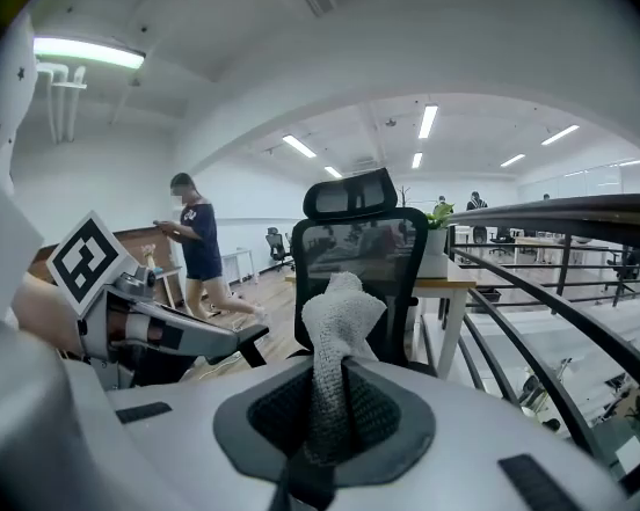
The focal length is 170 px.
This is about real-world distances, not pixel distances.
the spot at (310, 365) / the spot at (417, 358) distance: 1.409 m
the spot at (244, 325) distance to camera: 1.876 m
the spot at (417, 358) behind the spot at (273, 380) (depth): 0.996 m
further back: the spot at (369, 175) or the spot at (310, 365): the spot at (369, 175)
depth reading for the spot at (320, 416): 0.076 m
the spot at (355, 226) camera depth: 0.601 m
